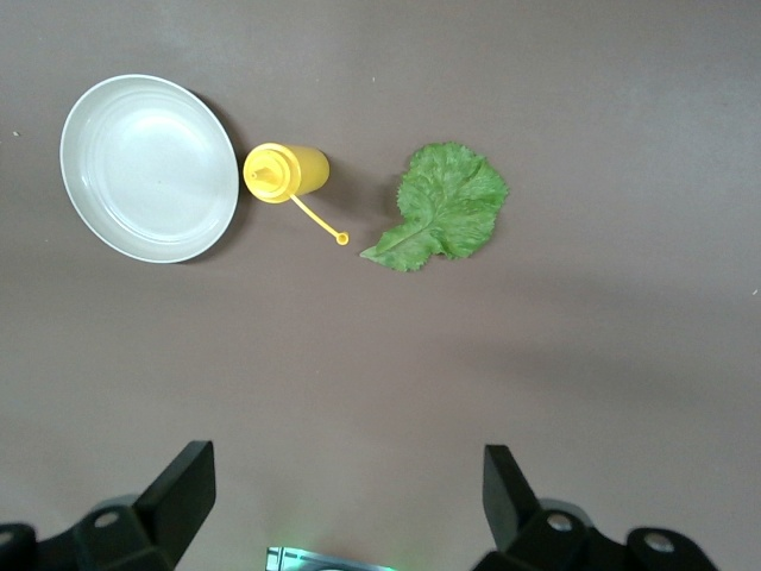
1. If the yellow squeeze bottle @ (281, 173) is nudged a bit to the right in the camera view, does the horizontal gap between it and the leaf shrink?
Yes
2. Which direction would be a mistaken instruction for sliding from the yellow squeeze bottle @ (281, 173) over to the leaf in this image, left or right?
Left
